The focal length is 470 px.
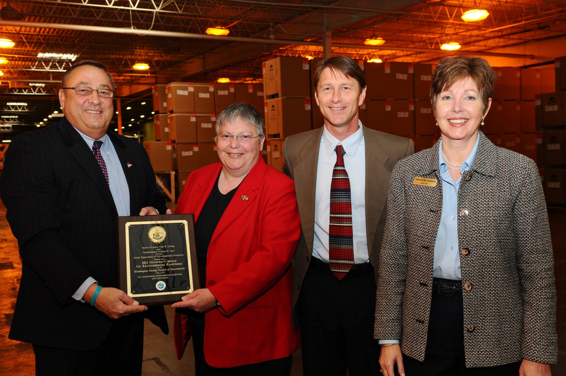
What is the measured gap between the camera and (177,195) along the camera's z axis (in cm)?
1119

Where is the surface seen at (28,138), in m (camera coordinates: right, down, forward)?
(-0.98, -0.19, 1.82)

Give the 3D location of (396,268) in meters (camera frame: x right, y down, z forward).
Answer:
(0.41, 0.29, 1.71)

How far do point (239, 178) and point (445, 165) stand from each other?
867 millimetres

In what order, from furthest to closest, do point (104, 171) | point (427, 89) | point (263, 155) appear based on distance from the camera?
point (263, 155), point (427, 89), point (104, 171)

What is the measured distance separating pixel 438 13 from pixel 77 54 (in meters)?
11.9

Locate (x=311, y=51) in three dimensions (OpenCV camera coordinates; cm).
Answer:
(98, -473, 1642)

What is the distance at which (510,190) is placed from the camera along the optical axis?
1485mm

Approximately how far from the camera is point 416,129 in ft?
27.5

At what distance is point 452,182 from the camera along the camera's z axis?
5.27 feet

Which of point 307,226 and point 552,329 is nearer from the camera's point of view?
point 552,329

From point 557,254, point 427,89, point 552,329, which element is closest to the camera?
point 552,329

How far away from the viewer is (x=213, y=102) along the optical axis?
10.4 metres

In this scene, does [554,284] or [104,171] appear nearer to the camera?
[554,284]

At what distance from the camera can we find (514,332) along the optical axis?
1506 mm

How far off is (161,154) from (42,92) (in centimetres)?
1502

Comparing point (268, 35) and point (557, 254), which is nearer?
point (557, 254)

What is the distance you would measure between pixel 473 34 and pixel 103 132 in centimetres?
1559

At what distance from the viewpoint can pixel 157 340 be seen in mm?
4027

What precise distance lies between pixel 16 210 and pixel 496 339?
173cm

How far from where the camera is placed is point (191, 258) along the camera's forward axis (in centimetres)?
188

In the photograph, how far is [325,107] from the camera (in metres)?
2.14

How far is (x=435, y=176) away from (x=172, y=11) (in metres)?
10.4
